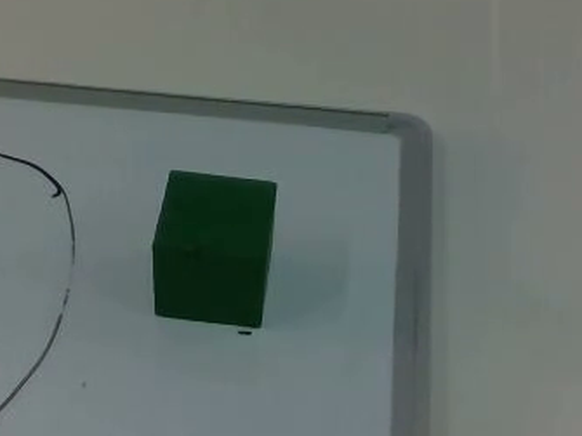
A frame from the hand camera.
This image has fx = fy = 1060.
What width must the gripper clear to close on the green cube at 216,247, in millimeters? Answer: ~50 millimeters.
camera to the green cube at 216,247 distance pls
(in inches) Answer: ~17.6 inches.
